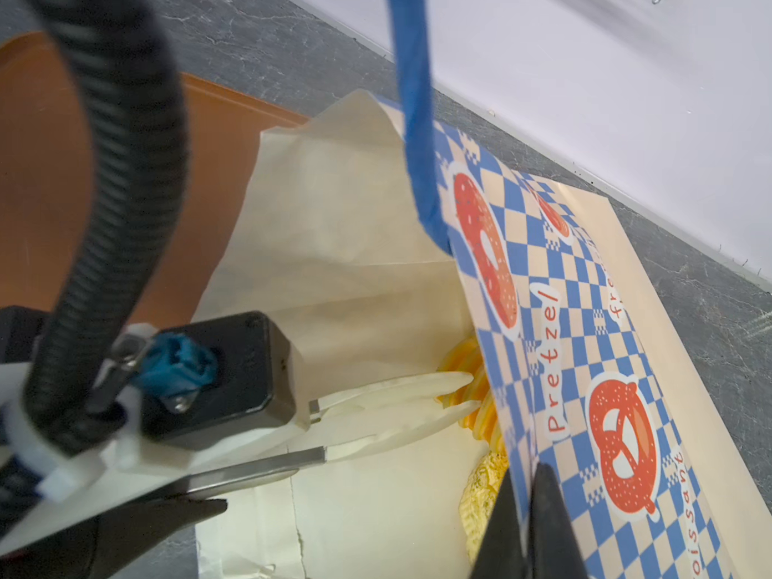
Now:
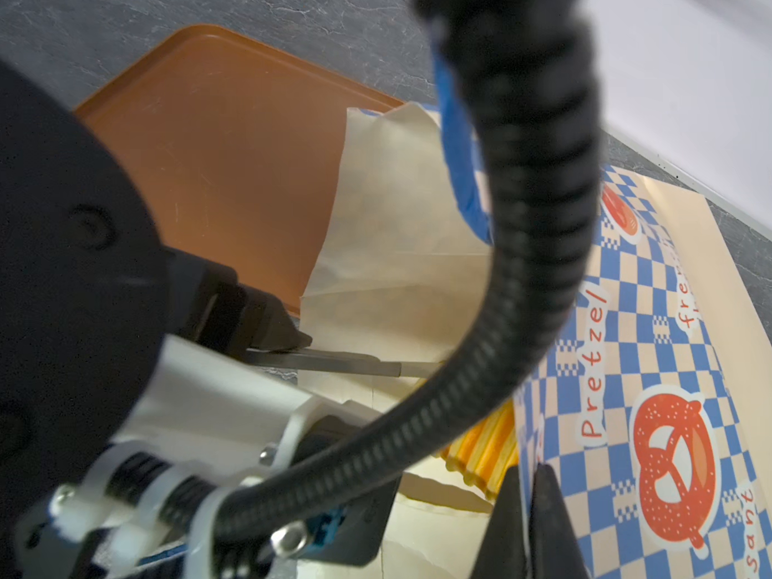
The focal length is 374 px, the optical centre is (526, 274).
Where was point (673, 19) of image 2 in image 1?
[574, 37]
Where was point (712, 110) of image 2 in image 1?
[617, 120]
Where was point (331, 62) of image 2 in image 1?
[221, 76]
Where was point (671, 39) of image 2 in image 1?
[574, 55]
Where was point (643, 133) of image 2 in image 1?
[558, 142]
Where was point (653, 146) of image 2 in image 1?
[567, 154]
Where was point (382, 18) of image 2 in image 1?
[279, 28]
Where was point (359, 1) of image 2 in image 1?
[250, 9]
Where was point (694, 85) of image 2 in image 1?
[599, 98]
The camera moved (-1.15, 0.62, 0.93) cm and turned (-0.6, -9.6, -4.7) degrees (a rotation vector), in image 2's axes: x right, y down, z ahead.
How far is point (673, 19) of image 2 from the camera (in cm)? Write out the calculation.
Same point in image 1: (574, 37)
Lens distortion: small, but non-square pixels can throw off triangulation
Depth ≈ 43.4 cm
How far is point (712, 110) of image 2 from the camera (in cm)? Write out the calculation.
Same point in image 1: (617, 120)
Lens distortion: small, but non-square pixels can throw off triangulation
Depth ≈ 47.7 cm
